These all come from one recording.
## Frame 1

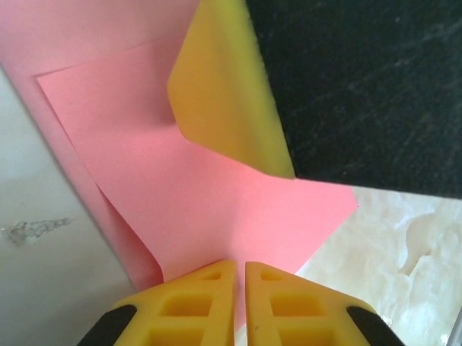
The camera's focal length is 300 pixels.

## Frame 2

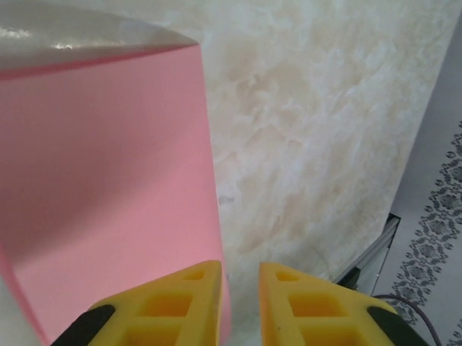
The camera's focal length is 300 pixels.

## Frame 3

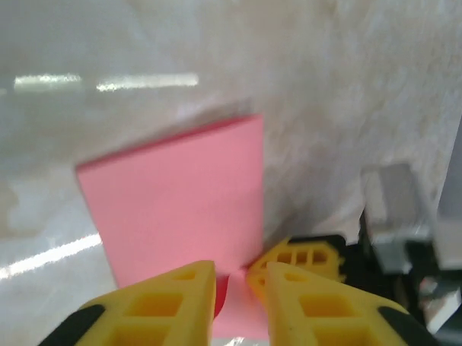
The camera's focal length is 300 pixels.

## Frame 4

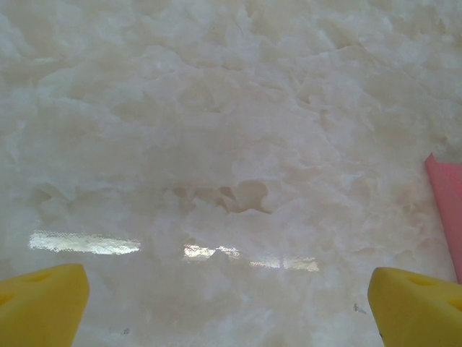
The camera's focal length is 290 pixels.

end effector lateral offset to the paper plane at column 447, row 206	right 20 cm
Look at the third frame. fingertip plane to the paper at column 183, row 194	6 cm
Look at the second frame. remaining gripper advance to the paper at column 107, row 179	3 cm
